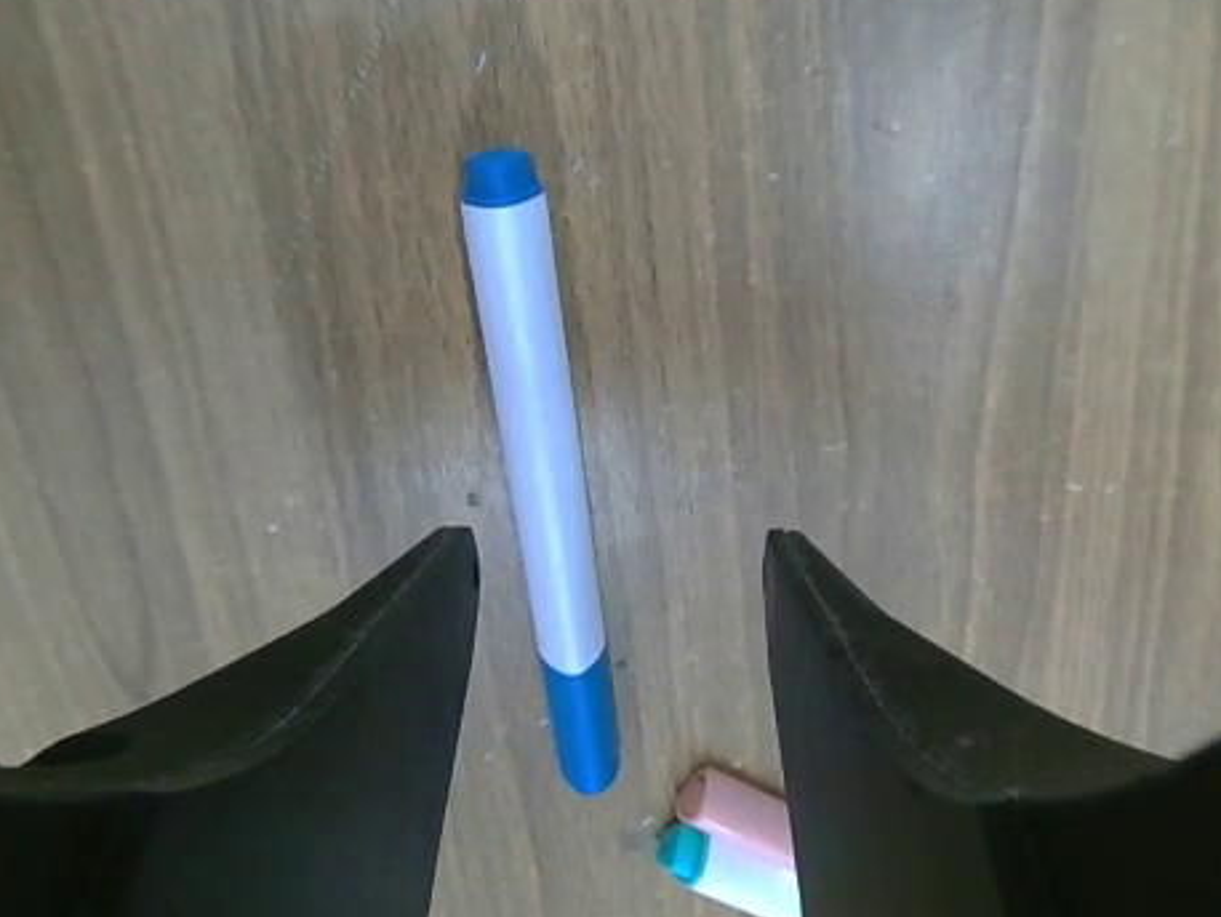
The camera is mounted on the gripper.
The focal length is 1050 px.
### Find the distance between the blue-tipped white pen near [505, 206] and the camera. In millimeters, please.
157 millimeters

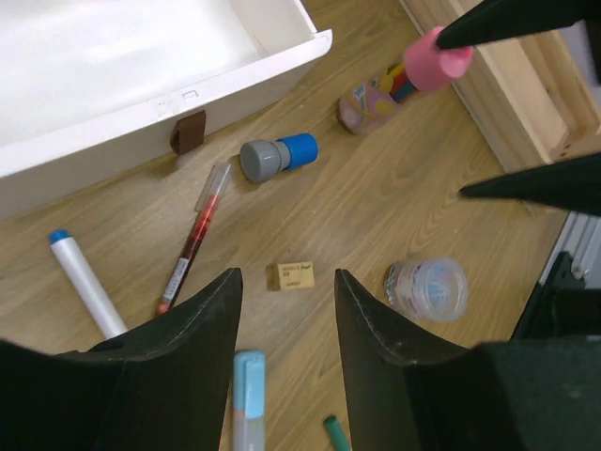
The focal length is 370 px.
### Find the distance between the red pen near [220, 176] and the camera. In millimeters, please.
291 millimeters

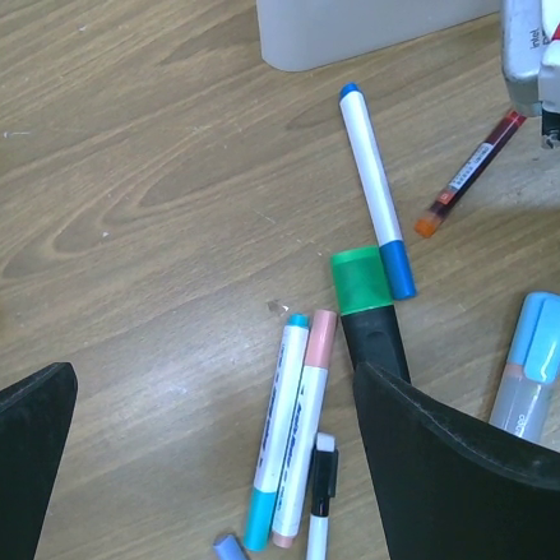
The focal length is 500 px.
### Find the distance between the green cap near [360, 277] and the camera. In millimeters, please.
256 millimeters

